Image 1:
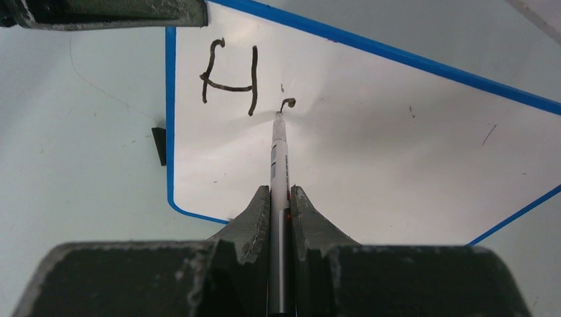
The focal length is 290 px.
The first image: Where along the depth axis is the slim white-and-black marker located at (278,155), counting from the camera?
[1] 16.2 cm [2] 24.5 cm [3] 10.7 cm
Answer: [1]
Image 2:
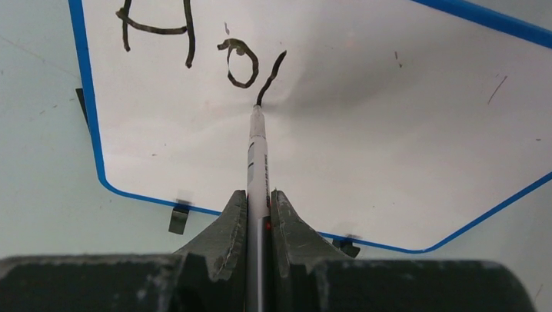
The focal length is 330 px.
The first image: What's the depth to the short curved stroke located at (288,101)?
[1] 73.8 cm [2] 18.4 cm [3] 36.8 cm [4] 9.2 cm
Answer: [2]
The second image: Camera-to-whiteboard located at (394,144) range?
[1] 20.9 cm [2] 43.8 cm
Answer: [1]
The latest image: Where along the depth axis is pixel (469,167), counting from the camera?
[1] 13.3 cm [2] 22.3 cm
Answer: [2]
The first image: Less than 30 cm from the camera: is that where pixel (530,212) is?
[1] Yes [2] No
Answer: [2]
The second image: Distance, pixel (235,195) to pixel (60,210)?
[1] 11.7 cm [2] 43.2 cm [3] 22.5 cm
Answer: [3]
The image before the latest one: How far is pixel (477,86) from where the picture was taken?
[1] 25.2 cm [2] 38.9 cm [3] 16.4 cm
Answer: [3]
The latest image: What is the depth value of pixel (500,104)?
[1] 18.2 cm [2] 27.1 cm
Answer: [1]
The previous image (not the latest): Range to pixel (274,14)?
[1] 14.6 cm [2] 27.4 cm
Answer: [1]
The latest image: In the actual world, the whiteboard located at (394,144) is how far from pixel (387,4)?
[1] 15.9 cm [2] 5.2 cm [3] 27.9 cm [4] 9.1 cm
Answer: [4]
